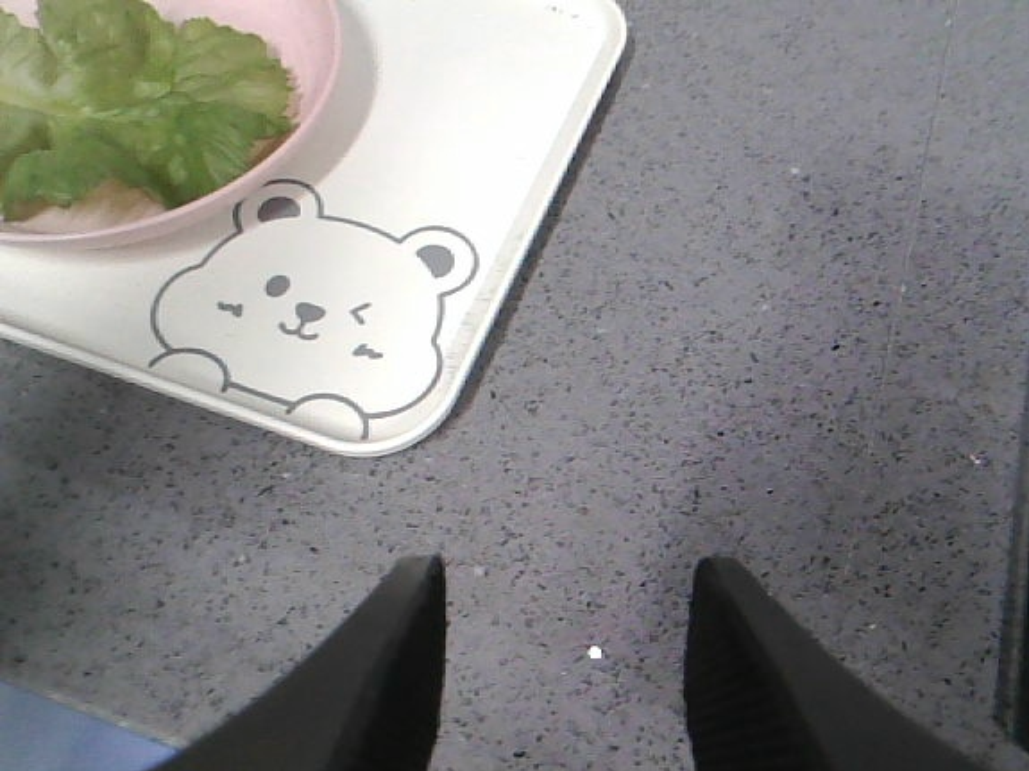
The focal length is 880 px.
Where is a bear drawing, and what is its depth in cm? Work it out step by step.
Position in the image: (312, 308)
Edge pixels: (191, 266), (437, 343)
Span in the image = sqrt((437 - 191)^2 + (343 - 266)^2) = 258 px
Actual span: about 10.4 cm
Distance = focal length * actual span / span in the image = 880 * 10.4 / 258 = 35.5 cm
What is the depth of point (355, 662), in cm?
8.6
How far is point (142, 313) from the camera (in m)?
0.34
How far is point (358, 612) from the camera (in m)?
0.10
